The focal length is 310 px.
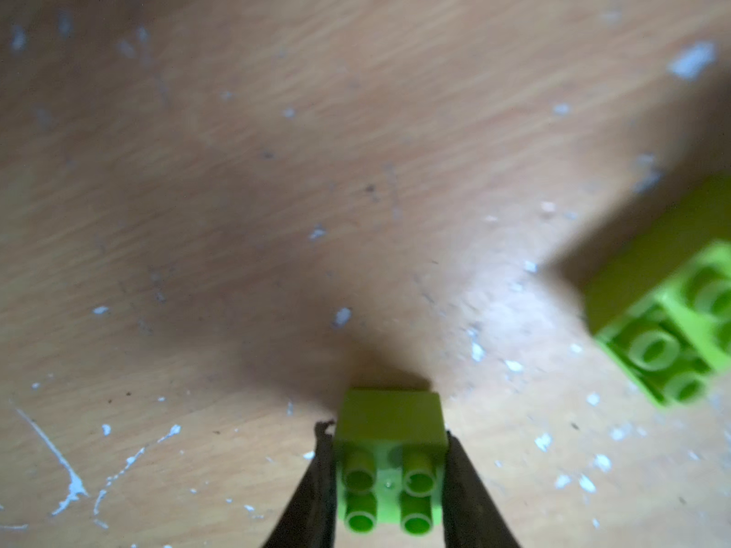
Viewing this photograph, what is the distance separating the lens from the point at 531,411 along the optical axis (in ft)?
0.331

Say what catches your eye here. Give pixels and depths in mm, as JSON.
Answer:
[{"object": "lime green studded plastic brick", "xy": [389, 478], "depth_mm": 86}]

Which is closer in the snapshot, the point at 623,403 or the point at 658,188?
the point at 658,188

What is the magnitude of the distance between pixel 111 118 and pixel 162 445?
0.339 ft

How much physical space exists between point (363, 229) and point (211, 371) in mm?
68

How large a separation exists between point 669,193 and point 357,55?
0.082 meters

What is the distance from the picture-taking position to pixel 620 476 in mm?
110

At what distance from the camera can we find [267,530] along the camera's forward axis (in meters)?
0.133

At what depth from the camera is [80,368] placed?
106 millimetres

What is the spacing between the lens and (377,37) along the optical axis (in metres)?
0.066

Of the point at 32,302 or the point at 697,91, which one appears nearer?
the point at 697,91

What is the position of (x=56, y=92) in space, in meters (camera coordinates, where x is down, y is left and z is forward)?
(-0.039, 0.070, 0.075)

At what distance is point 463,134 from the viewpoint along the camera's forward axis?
0.236 ft

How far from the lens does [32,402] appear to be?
11.2 cm

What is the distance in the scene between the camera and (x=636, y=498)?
11.4cm

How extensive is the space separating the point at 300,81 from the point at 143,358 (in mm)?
92

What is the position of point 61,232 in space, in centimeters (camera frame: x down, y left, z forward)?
(-1.0, 8.1, 8.8)
